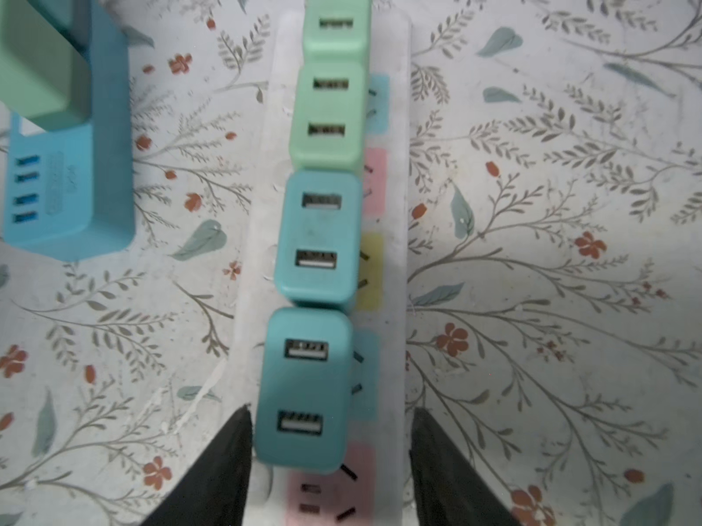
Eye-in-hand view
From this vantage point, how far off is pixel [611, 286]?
About 0.16 m.
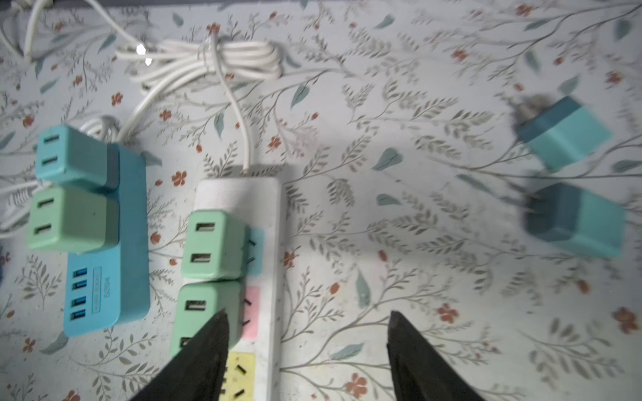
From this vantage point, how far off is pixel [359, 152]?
About 0.23 m.
